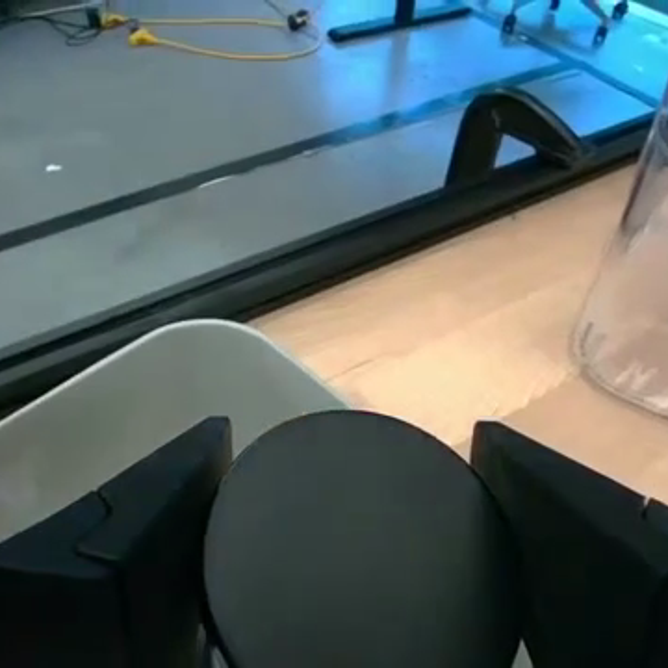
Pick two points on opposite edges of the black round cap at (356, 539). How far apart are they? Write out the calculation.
Physical span ≈ 4.1 cm
Endpoints: (205, 539), (509, 539)
Span in pixels = 509 - 205 = 304 px
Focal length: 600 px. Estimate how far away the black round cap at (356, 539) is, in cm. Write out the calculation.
Depth = focal length · physical span / span in pixels = 600 · 4.1 / 304 = 8.1 cm
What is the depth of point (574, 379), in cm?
26.6
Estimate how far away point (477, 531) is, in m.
0.08
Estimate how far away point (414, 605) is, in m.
0.07
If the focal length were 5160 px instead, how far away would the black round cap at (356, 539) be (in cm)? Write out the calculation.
Depth = focal length · physical span / span in pixels = 5160 · 4.1 / 304 = 69.6 cm
